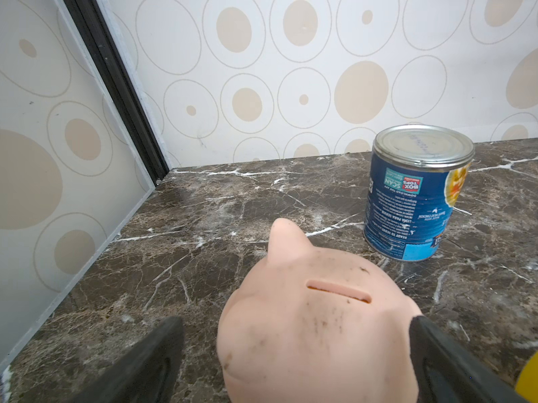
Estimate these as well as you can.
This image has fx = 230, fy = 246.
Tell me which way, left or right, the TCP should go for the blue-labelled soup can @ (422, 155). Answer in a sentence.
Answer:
Relative to my fingers, the blue-labelled soup can @ (422, 155) is on my right.
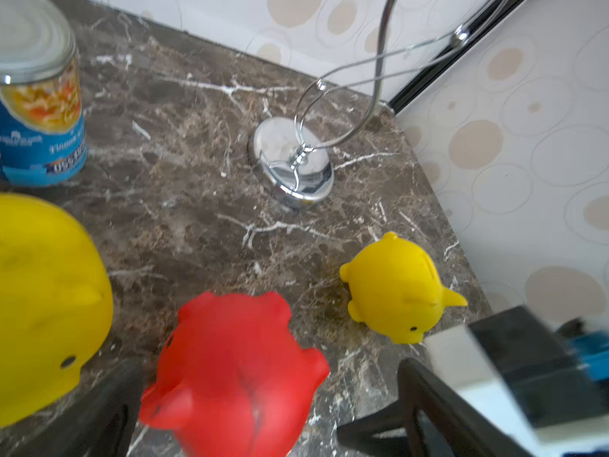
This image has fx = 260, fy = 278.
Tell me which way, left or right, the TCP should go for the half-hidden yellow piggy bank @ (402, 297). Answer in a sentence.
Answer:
Relative to my fingers, the half-hidden yellow piggy bank @ (402, 297) is on my right.
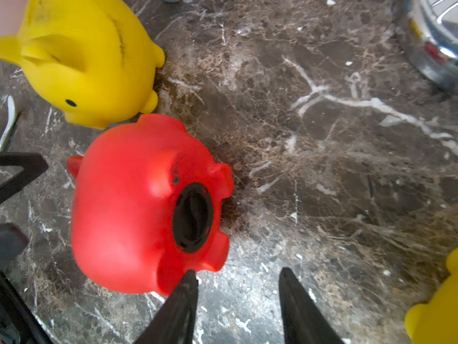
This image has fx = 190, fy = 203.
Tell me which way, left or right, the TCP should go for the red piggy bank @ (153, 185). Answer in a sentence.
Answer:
Relative to my fingers, the red piggy bank @ (153, 185) is on my left.
